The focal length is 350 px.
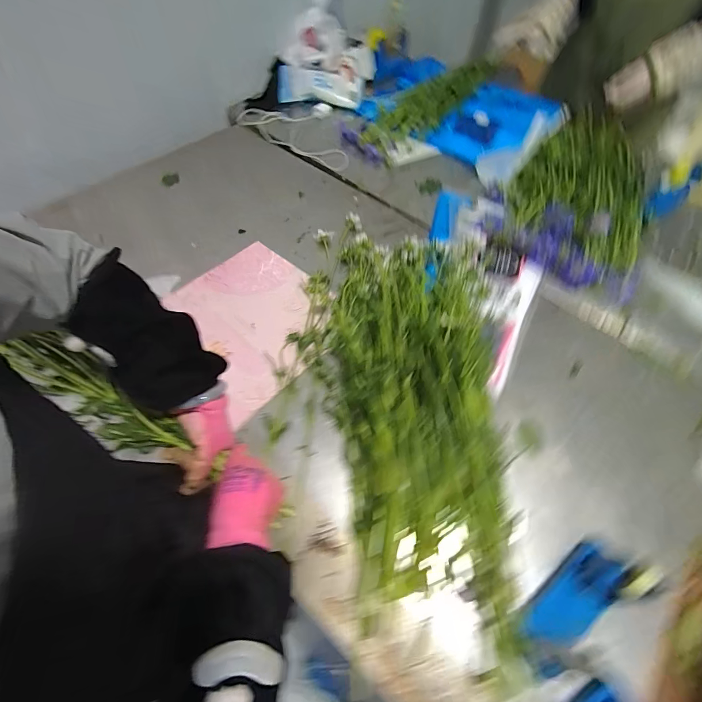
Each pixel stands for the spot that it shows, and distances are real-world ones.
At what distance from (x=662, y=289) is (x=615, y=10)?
1.034 meters

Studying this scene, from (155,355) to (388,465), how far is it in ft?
1.182

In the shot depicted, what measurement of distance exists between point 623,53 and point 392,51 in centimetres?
82.5

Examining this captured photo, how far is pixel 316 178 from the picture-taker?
105.2 centimetres

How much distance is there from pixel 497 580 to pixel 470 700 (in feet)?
0.469

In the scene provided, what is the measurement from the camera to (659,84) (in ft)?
3.565

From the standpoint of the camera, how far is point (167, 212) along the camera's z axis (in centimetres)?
95.4

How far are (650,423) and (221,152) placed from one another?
137.2cm

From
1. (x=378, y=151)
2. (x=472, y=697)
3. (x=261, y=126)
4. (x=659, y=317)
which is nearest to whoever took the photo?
(x=472, y=697)

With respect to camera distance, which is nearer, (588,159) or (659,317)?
(659,317)

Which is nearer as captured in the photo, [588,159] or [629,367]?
[629,367]

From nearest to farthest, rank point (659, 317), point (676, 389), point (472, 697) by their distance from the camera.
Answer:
point (472, 697) < point (676, 389) < point (659, 317)

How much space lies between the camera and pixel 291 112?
1240 millimetres

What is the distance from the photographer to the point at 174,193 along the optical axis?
1.014 meters

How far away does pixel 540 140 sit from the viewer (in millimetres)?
1141

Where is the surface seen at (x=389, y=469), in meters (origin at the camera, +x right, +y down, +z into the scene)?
(0.059, 0.184, 0.535)

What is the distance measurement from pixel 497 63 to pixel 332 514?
160.4 cm

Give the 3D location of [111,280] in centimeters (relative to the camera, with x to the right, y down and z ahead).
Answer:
(-26.1, -7.7, 37.6)

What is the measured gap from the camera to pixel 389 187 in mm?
1050

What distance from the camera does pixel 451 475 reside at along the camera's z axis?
1.780 ft

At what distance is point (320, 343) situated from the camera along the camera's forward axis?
718mm

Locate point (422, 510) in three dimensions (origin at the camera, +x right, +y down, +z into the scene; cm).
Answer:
(10.9, 24.3, 52.4)

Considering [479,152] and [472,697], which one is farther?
[479,152]
